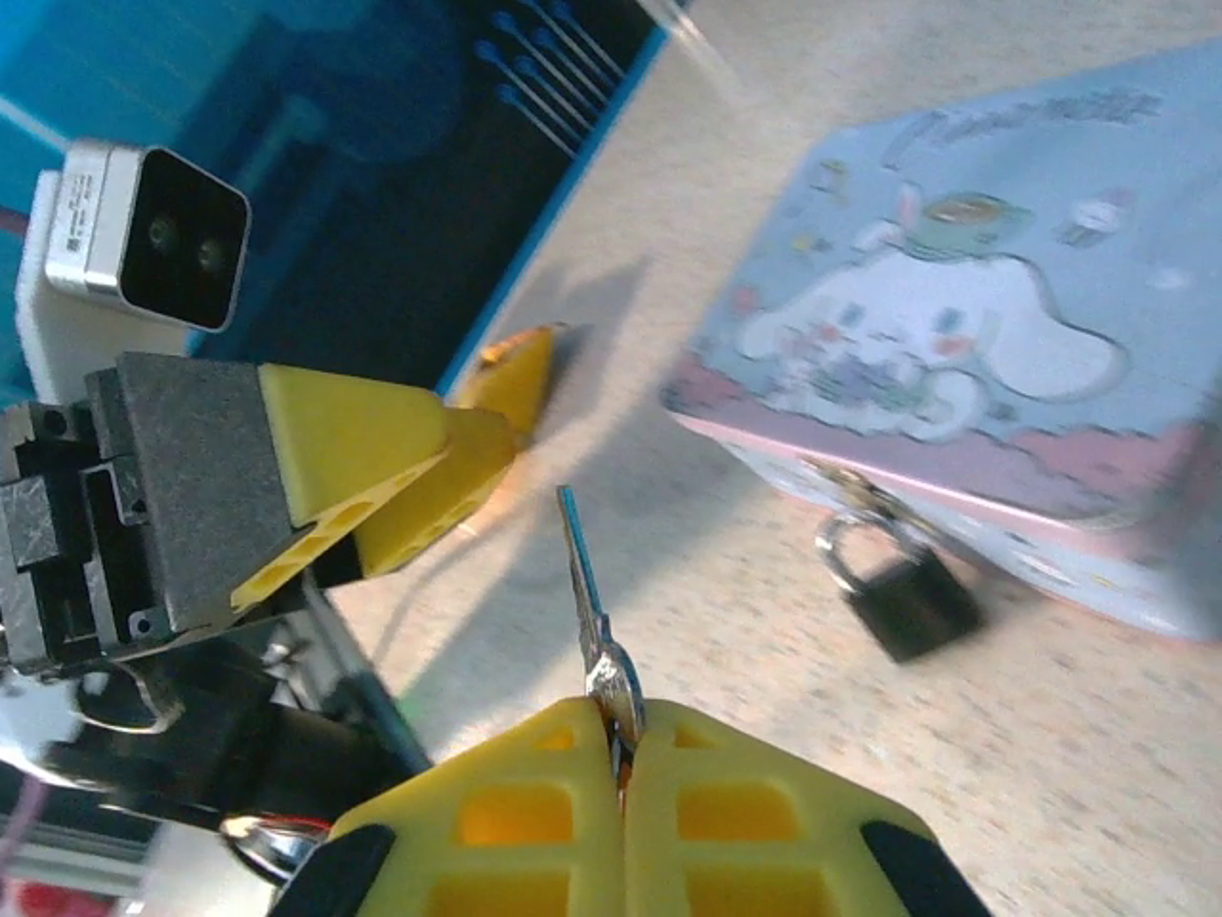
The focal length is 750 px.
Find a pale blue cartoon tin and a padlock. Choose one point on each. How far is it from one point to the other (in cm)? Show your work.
Pale blue cartoon tin: at (969, 316), depth ≈ 19.2 cm
Padlock: at (913, 606), depth ≈ 22.4 cm
Offset in the image plane ≈ 8.1 cm
Depth offset = 22.4 - 19.2 = 3.2 cm
Distance = √(offset in the image plane² + depth offset²) = √(8.1² + 3.2²) = 8.7 cm
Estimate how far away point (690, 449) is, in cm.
38.0
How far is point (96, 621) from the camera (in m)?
0.163
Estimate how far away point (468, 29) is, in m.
0.733
